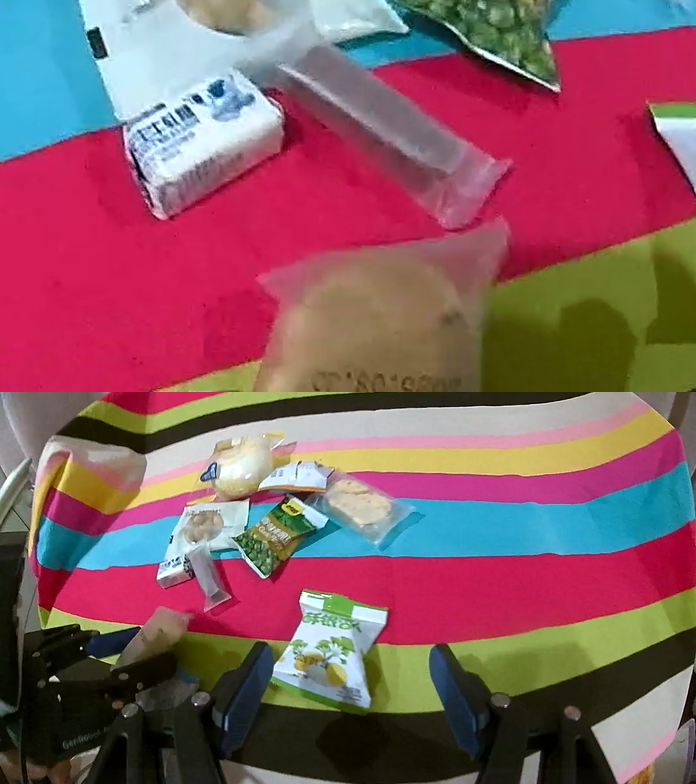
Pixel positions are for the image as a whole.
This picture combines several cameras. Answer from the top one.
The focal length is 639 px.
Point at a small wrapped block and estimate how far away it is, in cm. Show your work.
Position in the image: (204, 144)
Opposite edges: (133, 176), (279, 105)
Apparent size = √((279 - 133)² + (176 - 105)²) = 162 px
True size ≈ 3.7 cm
Depth = focal length · true size / apparent size = 639 · 3.7 / 162 = 14.6 cm
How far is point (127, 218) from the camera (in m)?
0.14
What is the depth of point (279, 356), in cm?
11.6
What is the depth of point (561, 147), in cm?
16.8
